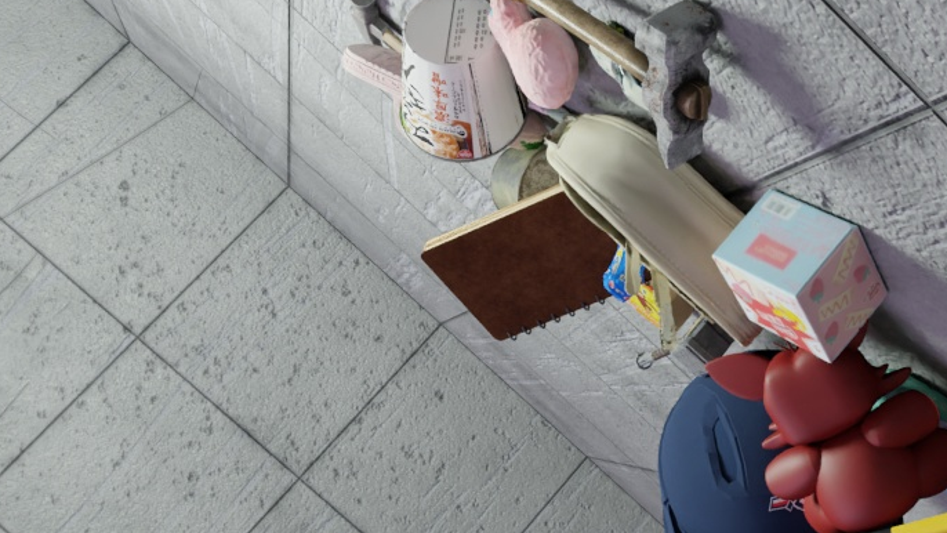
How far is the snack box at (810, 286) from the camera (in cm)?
100.5
